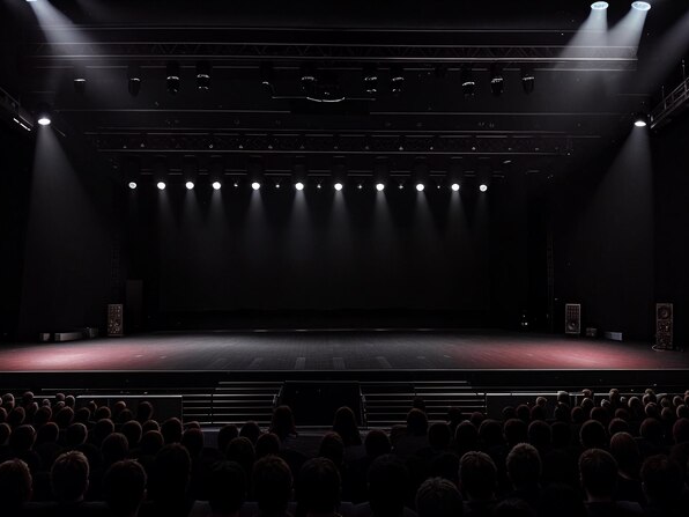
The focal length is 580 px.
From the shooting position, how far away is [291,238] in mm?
20996

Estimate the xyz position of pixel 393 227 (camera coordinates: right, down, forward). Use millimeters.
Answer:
(1784, -1133, 21113)

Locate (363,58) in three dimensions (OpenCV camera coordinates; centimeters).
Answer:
(35, -368, 1070)

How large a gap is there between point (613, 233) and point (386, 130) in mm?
7217

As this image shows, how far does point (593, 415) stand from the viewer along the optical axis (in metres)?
5.58

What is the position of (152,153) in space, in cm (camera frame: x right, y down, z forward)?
(-553, -302, 1668)

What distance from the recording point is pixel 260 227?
68.8 feet

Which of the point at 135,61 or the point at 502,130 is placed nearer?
the point at 135,61

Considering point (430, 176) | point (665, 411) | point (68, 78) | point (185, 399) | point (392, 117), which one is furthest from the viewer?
point (430, 176)

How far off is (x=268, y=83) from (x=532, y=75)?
5187 mm

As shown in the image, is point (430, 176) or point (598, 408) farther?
point (430, 176)

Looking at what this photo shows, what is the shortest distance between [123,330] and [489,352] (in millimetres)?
11762

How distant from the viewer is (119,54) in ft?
34.8

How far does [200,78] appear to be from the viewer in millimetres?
10807

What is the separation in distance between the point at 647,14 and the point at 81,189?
50.2 ft

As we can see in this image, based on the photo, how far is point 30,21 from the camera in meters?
9.97

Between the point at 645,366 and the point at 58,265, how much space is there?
1501 cm

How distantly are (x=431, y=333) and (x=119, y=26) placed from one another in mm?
13542

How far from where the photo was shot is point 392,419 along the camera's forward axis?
31.9ft

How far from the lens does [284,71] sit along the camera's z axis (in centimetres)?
1154

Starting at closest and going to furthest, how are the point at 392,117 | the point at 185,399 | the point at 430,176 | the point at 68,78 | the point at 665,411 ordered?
the point at 665,411 → the point at 185,399 → the point at 68,78 → the point at 392,117 → the point at 430,176

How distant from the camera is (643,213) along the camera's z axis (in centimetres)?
1586

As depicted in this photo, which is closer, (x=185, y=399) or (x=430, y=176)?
(x=185, y=399)
